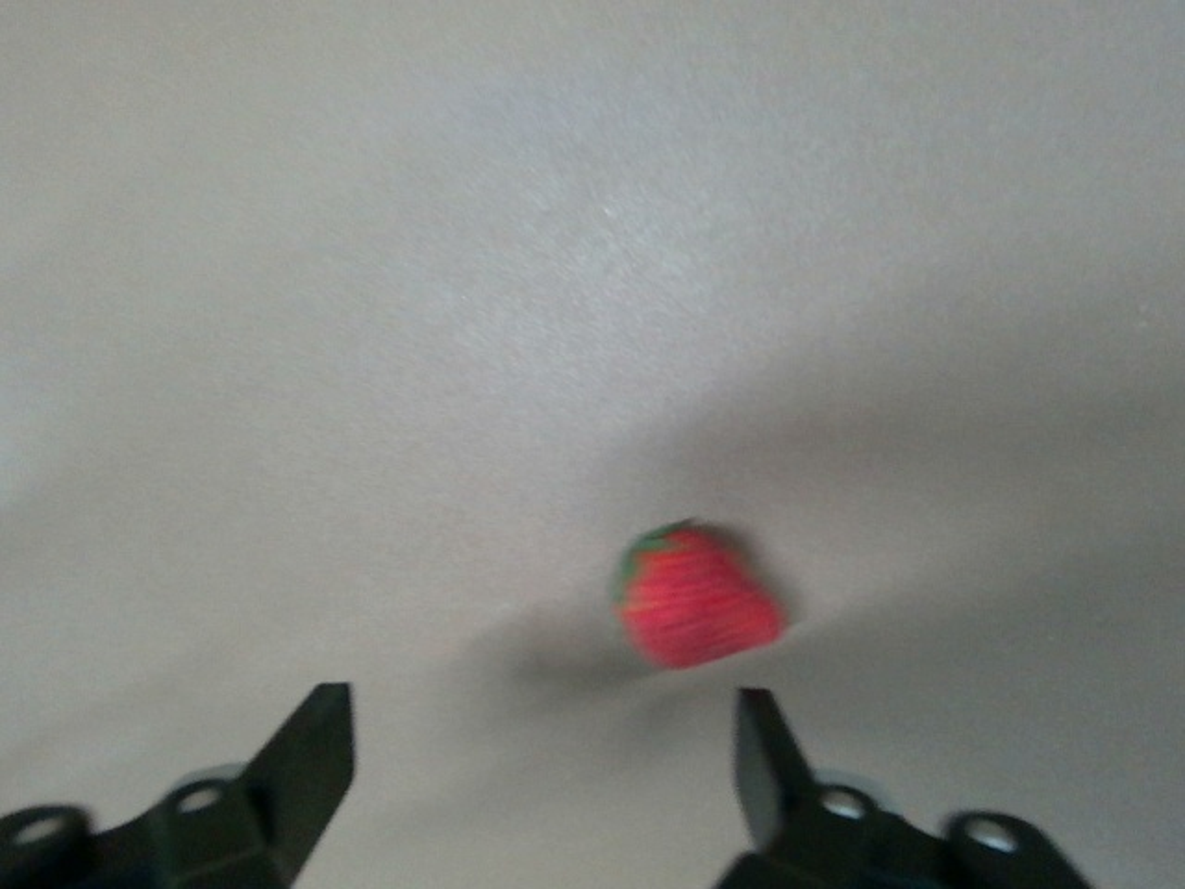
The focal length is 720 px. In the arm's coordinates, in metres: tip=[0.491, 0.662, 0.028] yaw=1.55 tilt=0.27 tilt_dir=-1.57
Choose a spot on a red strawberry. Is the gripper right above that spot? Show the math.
Red strawberry: at (693, 610)
Where the gripper would land: (590, 650)
Error right in the picture ≈ 0.030 m
Error up in the picture ≈ 0.019 m
Picture right, in the arm's axes = (cos(yaw), sin(yaw)) = (cos(1.55), sin(1.55)) = (0.021, 1.000)
Picture up, in the arm's axes = (-sin(yaw), cos(yaw)) = (-1.000, 0.021)
Move = error right × picture right + error up × picture up = 0.030 × (0.021, 1.000) + 0.019 × (-1.000, 0.021) = (-0.018, 0.030) m
Goal = tip + move = (0.491, 0.662) + (-0.018, 0.030) = (0.473, 0.692) m
Length of the move = √((-0.018)² + 0.030²) = 0.035 m
Lined up (within 0.02 m)? 0.035 ≥ 0.02, so no
